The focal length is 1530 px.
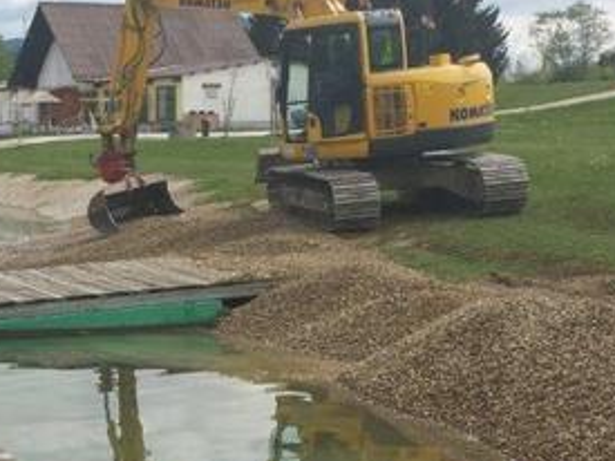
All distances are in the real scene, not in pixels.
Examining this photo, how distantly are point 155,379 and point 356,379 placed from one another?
2.01m

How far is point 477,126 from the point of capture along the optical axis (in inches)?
903

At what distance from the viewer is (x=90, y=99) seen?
70.9 metres

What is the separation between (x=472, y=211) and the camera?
23.3m

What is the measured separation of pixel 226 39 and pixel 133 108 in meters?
51.4

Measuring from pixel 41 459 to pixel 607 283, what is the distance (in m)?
8.33

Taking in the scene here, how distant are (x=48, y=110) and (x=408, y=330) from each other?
60.4 meters

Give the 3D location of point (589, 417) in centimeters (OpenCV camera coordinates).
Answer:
(213, 143, 1206)

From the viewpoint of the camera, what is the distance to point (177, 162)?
132ft

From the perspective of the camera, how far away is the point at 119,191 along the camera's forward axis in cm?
2682

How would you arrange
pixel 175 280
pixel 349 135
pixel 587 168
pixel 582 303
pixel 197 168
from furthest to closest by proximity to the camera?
1. pixel 197 168
2. pixel 587 168
3. pixel 349 135
4. pixel 175 280
5. pixel 582 303

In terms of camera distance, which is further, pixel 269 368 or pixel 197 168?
pixel 197 168

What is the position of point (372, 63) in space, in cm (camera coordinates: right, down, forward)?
(92, -242, 2271)

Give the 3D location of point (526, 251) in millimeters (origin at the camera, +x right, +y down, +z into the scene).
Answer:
(2723, 273, 19843)

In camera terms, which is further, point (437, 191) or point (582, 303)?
point (437, 191)

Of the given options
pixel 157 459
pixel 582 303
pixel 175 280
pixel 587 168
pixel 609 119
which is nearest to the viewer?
pixel 157 459

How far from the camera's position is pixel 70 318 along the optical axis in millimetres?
18028

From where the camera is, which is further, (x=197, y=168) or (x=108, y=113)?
(x=197, y=168)

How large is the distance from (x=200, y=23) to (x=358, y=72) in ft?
178

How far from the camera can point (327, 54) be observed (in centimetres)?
2295

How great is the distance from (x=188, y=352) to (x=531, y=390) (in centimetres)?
499

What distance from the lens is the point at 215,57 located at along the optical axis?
248ft

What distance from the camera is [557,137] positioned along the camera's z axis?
4000 cm
